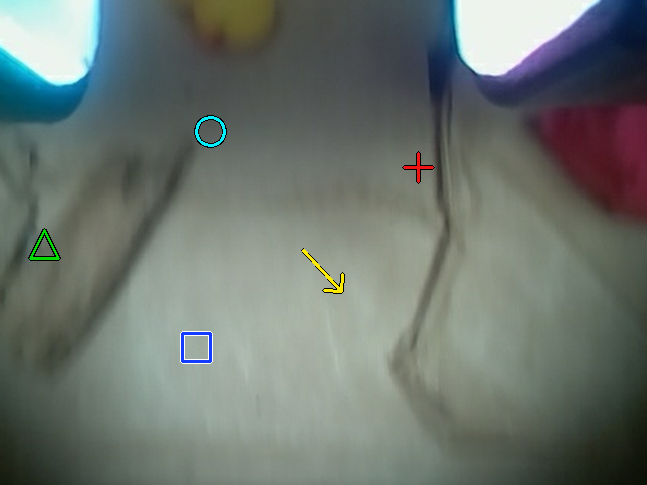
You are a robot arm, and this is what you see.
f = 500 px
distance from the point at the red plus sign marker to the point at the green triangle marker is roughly 92 mm
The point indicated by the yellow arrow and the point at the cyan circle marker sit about 52 mm from each other.
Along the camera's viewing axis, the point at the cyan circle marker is 124 mm out.
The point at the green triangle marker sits 112 mm from the camera.
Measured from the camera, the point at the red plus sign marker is 125 mm away.
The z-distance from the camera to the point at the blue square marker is 121 mm.
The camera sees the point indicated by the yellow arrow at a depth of 123 mm.
